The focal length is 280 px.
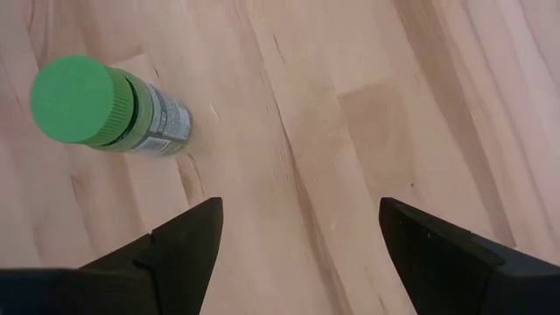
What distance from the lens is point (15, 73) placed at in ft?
0.785

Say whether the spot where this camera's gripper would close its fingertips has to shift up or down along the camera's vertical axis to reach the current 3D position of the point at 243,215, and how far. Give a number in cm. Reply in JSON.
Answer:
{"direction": "down", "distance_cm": 2.5}

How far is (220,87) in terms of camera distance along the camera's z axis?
0.226 metres

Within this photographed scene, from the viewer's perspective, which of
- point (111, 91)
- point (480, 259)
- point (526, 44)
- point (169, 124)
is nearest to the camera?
point (480, 259)

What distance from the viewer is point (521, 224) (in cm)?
20.9

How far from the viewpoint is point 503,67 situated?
8.40 inches

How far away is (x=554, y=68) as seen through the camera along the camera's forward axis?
211 mm

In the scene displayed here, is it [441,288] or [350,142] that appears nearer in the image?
[441,288]

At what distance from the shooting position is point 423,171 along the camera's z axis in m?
0.214

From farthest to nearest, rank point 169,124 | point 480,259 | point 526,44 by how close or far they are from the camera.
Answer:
point 526,44 > point 169,124 > point 480,259

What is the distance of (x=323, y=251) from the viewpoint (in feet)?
0.711

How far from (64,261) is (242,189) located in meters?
0.158

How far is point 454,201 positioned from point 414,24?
139 millimetres

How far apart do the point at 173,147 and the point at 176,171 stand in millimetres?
24

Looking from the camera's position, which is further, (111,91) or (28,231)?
(28,231)

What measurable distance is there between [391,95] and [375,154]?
47mm

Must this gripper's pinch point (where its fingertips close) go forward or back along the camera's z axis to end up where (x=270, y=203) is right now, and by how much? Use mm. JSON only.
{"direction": "forward", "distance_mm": 111}

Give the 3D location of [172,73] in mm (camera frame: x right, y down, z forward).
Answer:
(-85, -69, 229)

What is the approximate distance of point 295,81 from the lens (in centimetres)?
22.3

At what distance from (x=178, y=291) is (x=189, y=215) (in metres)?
0.023

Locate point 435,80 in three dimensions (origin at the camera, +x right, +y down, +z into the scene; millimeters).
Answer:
(121, -61, 216)

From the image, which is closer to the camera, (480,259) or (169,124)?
(480,259)

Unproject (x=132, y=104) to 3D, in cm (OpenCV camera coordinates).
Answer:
(-7.6, -2.9, 14.9)

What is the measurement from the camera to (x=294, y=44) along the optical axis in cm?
22.4

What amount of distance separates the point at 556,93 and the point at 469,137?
7.1 centimetres

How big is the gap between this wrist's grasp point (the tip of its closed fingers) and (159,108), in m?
0.115

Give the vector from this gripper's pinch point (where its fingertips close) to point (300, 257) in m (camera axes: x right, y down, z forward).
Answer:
(0.007, 0.057, 0.108)
